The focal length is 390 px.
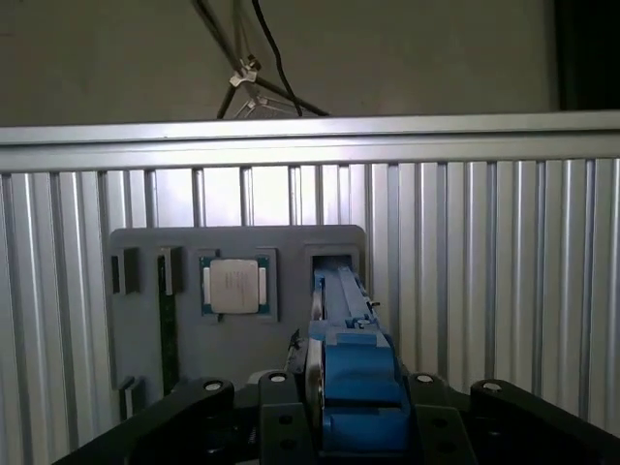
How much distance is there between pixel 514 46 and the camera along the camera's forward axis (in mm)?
1097

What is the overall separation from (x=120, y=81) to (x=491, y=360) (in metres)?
1.20

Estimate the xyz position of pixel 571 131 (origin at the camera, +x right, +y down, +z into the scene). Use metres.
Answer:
(0.217, -0.088, 0.314)

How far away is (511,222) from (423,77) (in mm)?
920

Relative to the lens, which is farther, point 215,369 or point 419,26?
point 419,26

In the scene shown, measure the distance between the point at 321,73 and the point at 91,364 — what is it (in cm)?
99.7

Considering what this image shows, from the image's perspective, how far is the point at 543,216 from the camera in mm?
316

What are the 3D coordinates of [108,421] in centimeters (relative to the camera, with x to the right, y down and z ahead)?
(-17.1, 15.6, 32.1)

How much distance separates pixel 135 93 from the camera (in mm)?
1115

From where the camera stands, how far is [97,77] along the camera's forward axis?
44.01 inches

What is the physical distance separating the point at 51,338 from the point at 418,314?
30.8cm

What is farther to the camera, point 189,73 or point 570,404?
point 189,73

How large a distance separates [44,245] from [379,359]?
0.32 m

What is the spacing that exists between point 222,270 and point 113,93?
1.07 meters

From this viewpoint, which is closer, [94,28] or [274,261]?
[274,261]

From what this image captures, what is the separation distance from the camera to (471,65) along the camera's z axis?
109.9 centimetres

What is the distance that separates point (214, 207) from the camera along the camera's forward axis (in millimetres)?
312

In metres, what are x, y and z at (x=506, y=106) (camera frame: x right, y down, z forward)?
(0.568, -0.381, 1.098)

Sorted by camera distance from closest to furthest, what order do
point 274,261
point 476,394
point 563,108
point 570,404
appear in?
point 476,394 → point 274,261 → point 570,404 → point 563,108

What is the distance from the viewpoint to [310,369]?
122mm

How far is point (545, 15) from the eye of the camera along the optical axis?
3.594ft

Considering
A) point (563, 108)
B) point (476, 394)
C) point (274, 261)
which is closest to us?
point (476, 394)

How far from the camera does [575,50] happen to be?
3.388 feet
